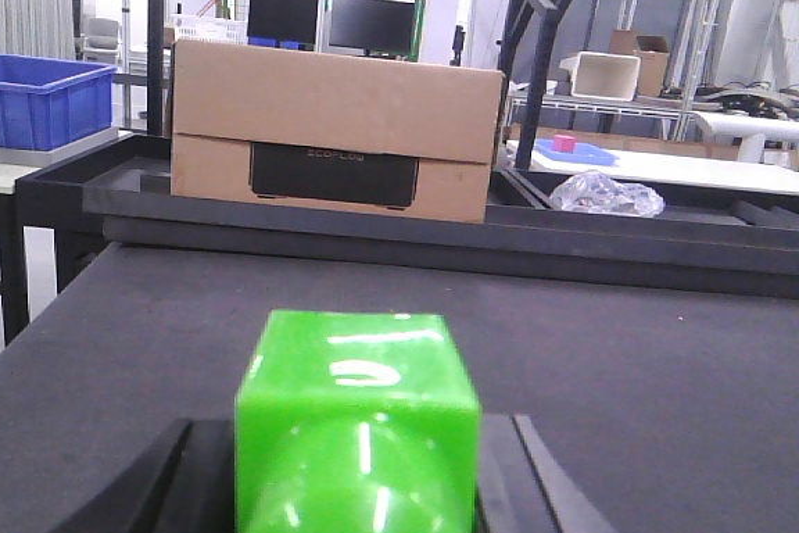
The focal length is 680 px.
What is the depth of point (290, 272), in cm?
93.8
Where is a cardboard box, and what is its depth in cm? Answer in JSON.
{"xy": [334, 132], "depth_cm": 95.7}
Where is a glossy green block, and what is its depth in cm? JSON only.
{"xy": [358, 383], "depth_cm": 9.2}
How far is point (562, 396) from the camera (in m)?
0.691
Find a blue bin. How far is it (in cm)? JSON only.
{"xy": [9, 97], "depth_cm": 144.9}
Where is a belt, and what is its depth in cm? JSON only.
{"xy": [660, 383], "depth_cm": 73.8}
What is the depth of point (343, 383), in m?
0.092
